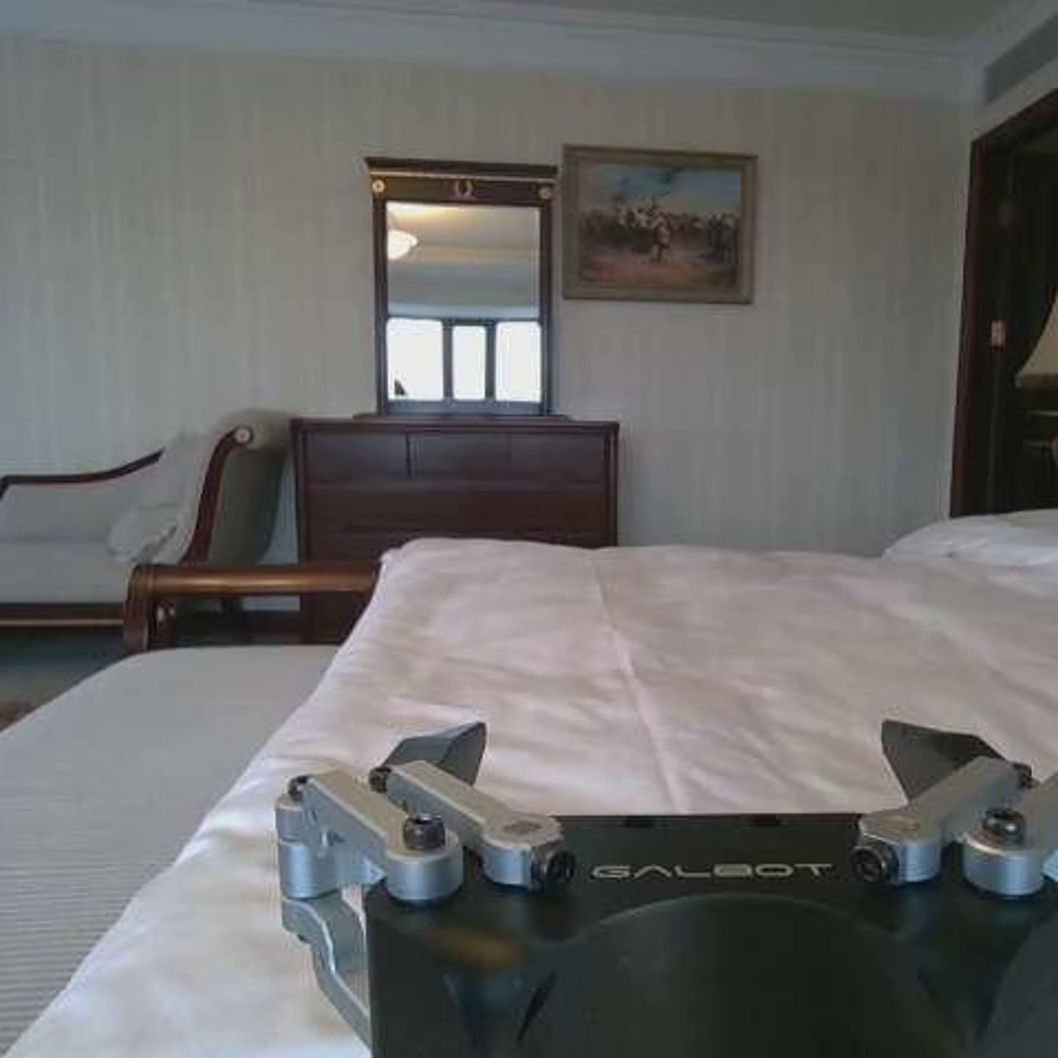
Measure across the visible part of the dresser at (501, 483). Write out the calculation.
True size ≈ 113.4 cm
Opposite edges: (295, 490), (617, 480)
Size in pixels = √((617 − 295)² + (490 − 480)²) = 322 px
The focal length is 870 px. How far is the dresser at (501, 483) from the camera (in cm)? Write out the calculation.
Distance from the camera = focal length × true size / size in pixels = 870 × 113.4 / 322 = 306.4 cm
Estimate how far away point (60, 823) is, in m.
0.885
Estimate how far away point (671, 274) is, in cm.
360.4
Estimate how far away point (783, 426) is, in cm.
376.7
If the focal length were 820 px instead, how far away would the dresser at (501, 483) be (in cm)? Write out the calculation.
Distance from the camera = focal length × true size / size in pixels = 820 × 113.4 / 322 = 288.8 cm
